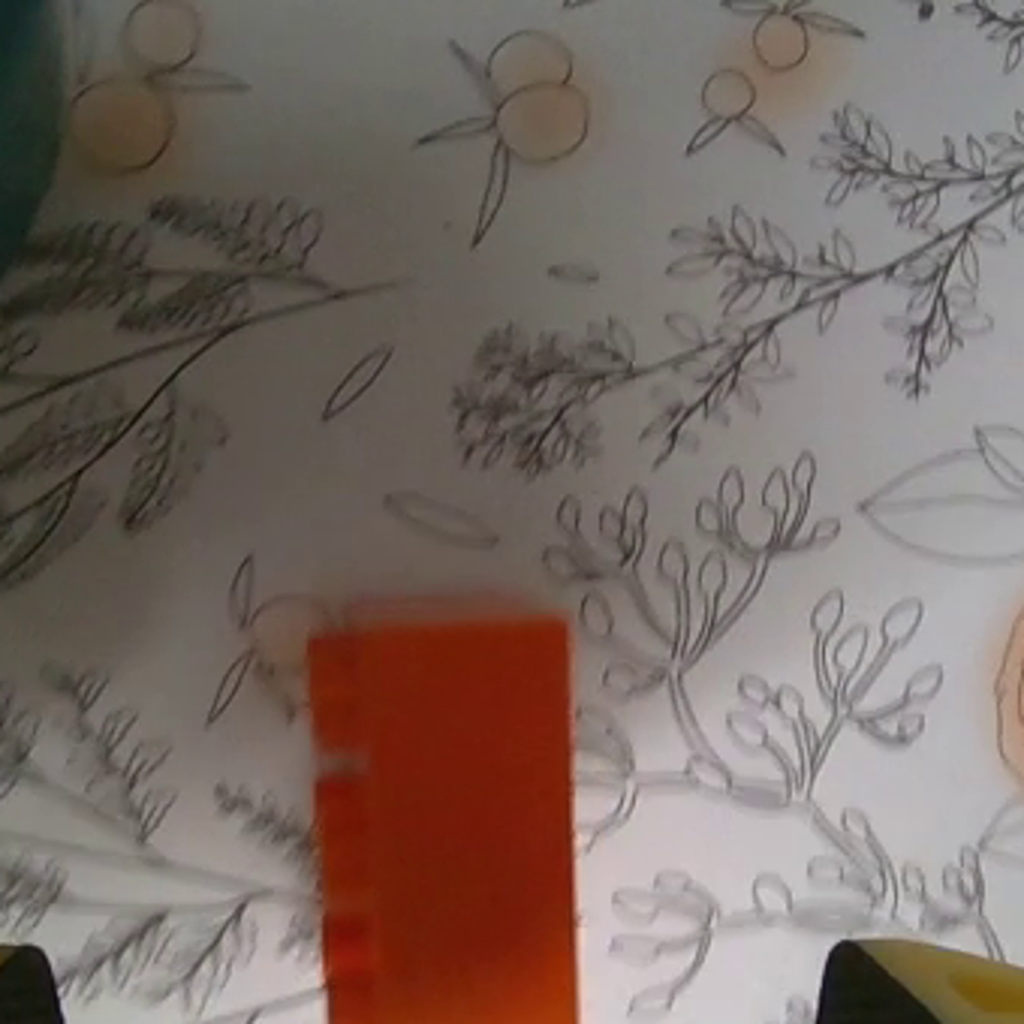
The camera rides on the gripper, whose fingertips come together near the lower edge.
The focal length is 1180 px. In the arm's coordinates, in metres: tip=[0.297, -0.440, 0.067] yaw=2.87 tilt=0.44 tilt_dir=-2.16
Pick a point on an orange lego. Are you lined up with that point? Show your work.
Orange lego: pixel (444, 709)
Going straight down, the gripper lands at: (416, 937)
Offset right in the picture ≈ 0.003 m
Offset up in the picture ≈ 0.020 m
Picture right, in the arm's axes = (cos(yaw), sin(yaw)) = (cos(2.87), sin(2.87)) = (-0.963, 0.268)
Picture up, in the arm's axes = (-sin(yaw), cos(yaw)) = (-0.268, -0.963)
Move = offset right * picture right + offset up * picture up = 0.003 * (-0.963, 0.268) + 0.020 * (-0.268, -0.963) = (-0.008, -0.018) m
Target = tip + move = (0.297, -0.440) + (-0.008, -0.018) = (0.289, -0.458) m
Distance to move = sqrt((-0.008)^2 + (-0.018)^2) = 0.01970 m
Lined up (within 0.02 m)? 0.01970 < 0.02, so yes
